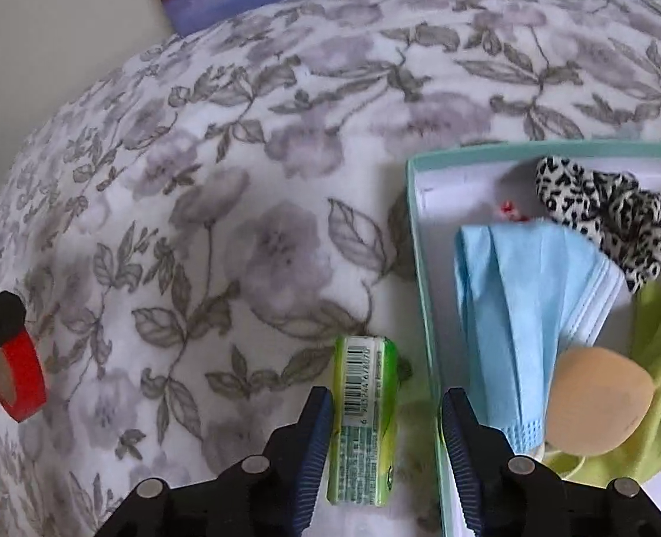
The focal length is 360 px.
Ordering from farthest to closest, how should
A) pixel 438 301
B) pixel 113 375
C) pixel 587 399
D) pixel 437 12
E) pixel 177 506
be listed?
1. pixel 437 12
2. pixel 113 375
3. pixel 438 301
4. pixel 587 399
5. pixel 177 506

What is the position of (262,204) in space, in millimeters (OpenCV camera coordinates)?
(-44, -41, 227)

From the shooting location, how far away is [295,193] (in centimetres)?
22.2

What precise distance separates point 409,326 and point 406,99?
0.154 metres

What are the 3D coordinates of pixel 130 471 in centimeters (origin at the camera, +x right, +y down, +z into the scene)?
(-14.4, 13.2, 19.2)

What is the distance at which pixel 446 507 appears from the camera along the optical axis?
4.61 inches

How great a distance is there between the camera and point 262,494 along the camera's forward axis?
0.068 m

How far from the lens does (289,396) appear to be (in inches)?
7.02

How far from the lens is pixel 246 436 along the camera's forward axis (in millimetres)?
178

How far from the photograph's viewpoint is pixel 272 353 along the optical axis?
0.622 feet

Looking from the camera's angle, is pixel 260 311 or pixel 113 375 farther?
pixel 113 375

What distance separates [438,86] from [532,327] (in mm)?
186

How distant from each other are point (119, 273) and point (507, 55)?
1.120 feet

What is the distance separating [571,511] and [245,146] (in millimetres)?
271

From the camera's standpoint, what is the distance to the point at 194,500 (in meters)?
0.065

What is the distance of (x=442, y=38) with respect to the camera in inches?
9.43

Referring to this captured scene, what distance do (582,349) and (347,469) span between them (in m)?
0.097

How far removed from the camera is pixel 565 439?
10.7 centimetres

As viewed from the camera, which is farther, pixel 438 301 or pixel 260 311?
pixel 260 311

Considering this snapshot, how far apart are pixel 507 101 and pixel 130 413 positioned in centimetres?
32.9

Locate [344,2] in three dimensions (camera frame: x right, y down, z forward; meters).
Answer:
(0.002, -0.280, 0.304)

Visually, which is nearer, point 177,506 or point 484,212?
point 177,506

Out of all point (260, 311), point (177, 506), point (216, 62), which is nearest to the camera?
point (177, 506)
